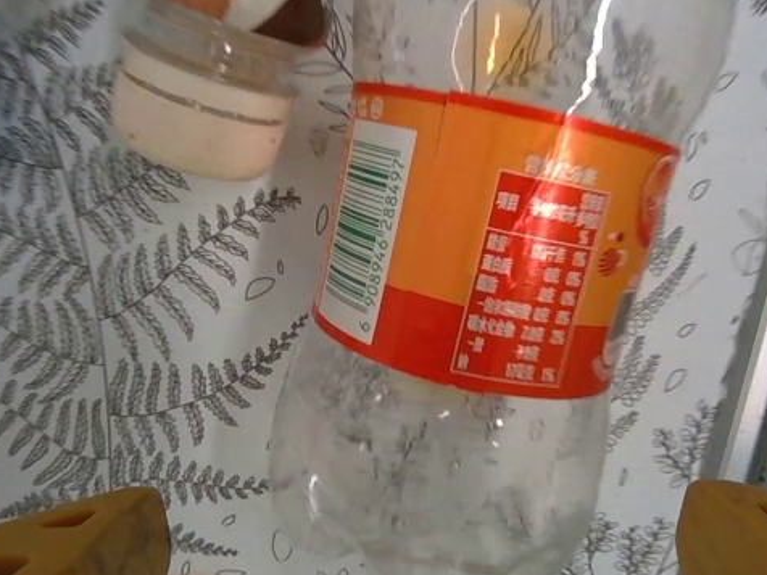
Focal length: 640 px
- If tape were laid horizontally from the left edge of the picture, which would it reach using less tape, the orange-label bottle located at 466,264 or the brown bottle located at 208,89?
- the brown bottle
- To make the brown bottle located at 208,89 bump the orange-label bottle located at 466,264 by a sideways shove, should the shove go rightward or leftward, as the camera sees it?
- rightward
